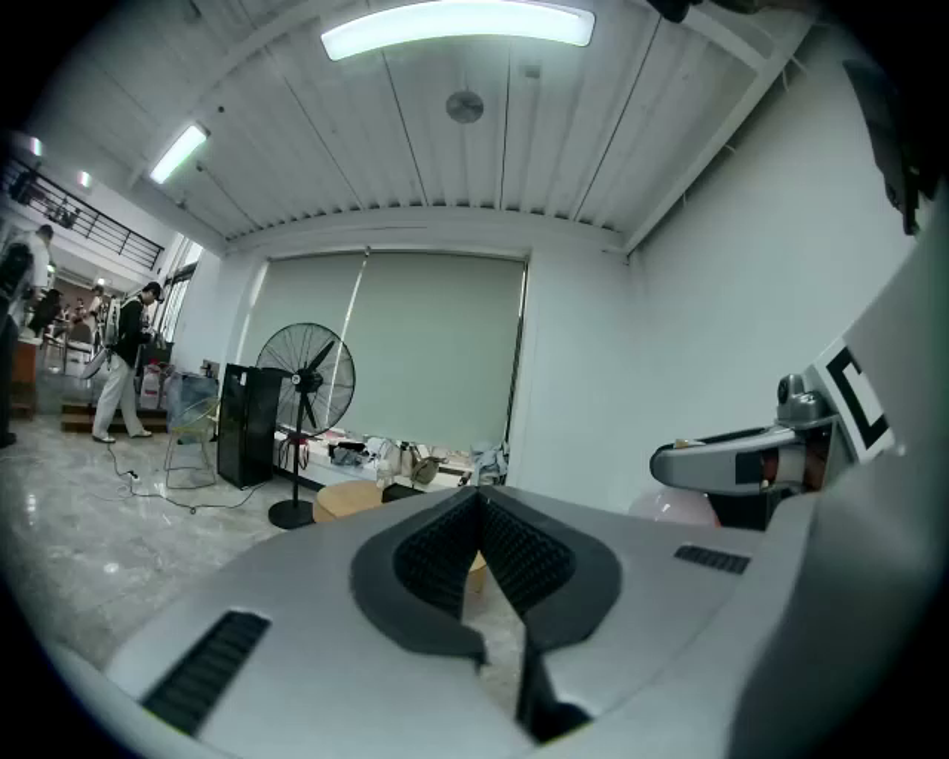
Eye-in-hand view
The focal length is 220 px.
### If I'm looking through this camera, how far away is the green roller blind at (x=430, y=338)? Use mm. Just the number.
2014

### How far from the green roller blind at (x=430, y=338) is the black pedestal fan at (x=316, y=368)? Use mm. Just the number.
1003

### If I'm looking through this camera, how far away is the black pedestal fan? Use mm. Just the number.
1303

